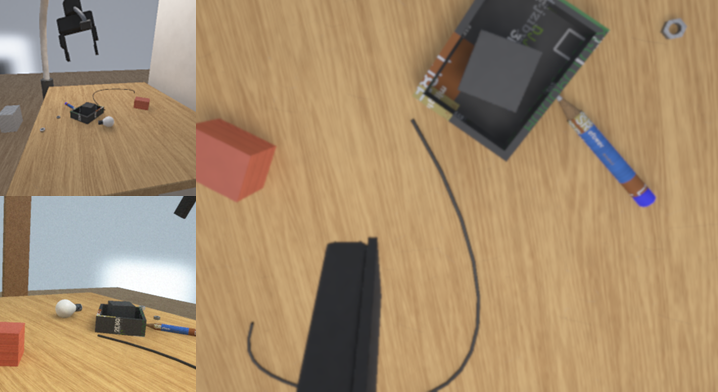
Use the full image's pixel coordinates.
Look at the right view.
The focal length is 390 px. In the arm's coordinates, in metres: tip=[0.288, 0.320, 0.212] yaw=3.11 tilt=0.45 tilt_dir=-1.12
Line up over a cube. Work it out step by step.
Cube: pixel (499, 71)
Going straight down, the gripper lands at: (527, 131)
Error right in the image ≈ -0.021 m
Error up in the image ≈ 0.044 m
Image right, in the arm's axes = (cos(yaw), sin(yaw)) = (cos(3.11), sin(3.11)) = (-1.000, 0.032)
Image up, in the arm's axes = (-sin(yaw), cos(yaw)) = (-0.032, -1.000)
Move = error right × image right + error up × image up = -0.021 × (-1.000, 0.032) + 0.044 × (-0.032, -1.000) = (0.020, -0.045) m
Goal = tip + move = (0.288, 0.320) + (0.020, -0.045) = (0.308, 0.275) m
Length of the move = √(0.020² + (-0.045)²) = 0.049 m
Already lined up (within 0.02 m)? 0.049 ≥ 0.02, so no
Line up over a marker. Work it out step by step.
Marker: pixel (607, 154)
Going straight down, the gripper lands at: (527, 131)
Error right in the image ≈ 0.061 m
Error up in the image ≈ -0.019 m
Image right, in the arm's axes = (cos(yaw), sin(yaw)) = (cos(3.11), sin(3.11)) = (-1.000, 0.032)
Image up, in the arm's axes = (-sin(yaw), cos(yaw)) = (-0.032, -1.000)
Move = error right × image right + error up × image up = 0.061 × (-1.000, 0.032) + (-0.019) × (-0.032, -1.000) = (-0.060, 0.021) m
Goal = tip + move = (0.288, 0.320) + (-0.060, 0.021) = (0.228, 0.341) m
Length of the move = √((-0.060)² + 0.021²) = 0.064 m
Already lined up (within 0.02 m)? 0.064 ≥ 0.02, so no
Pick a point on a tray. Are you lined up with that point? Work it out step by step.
Tray: pixel (526, 24)
Going straight down, the gripper lands at: (527, 131)
Error right in the image ≈ -0.002 m
Error up in the image ≈ 0.078 m
Image right, in the arm's axes = (cos(yaw), sin(yaw)) = (cos(3.11), sin(3.11)) = (-1.000, 0.032)
Image up, in the arm's axes = (-sin(yaw), cos(yaw)) = (-0.032, -1.000)
Move = error right × image right + error up × image up = -0.002 × (-1.000, 0.032) + 0.078 × (-0.032, -1.000) = (0.000, -0.078) m
Goal = tip + move = (0.288, 0.320) + (0.000, -0.078) = (0.288, 0.242) m
Length of the move = √(0.000² + (-0.078)²) = 0.078 m
Lined up (within 0.02 m)? 0.078 ≥ 0.02, so no
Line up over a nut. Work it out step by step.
Nut: pixel (679, 29)
Going straight down, the gripper lands at: (527, 131)
Error right in the image ≈ 0.102 m
Error up in the image ≈ 0.072 m
Image right, in the arm's axes = (cos(yaw), sin(yaw)) = (cos(3.11), sin(3.11)) = (-1.000, 0.032)
Image up, in the arm's axes = (-sin(yaw), cos(yaw)) = (-0.032, -1.000)
Move = error right × image right + error up × image up = 0.102 × (-1.000, 0.032) + 0.072 × (-0.032, -1.000) = (-0.104, -0.069) m
Goal = tip + move = (0.288, 0.320) + (-0.104, -0.069) = (0.184, 0.251) m
Length of the move = √((-0.104)² + (-0.069)²) = 0.125 m
Already lined up (within 0.02 m)? 0.125 ≥ 0.02, so no
